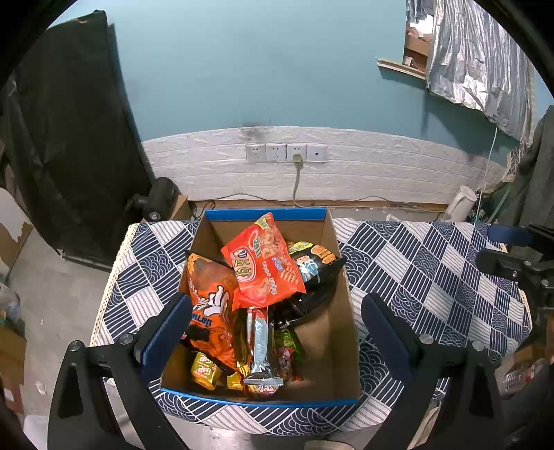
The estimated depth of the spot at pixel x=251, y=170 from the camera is 36.7 in.
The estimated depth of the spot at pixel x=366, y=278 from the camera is 14.6 in.
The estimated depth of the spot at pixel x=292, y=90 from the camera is 25.6 in.
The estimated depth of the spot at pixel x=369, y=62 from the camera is 20.6 in.
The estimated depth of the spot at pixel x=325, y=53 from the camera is 20.7 in.
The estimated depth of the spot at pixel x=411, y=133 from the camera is 28.2 in.
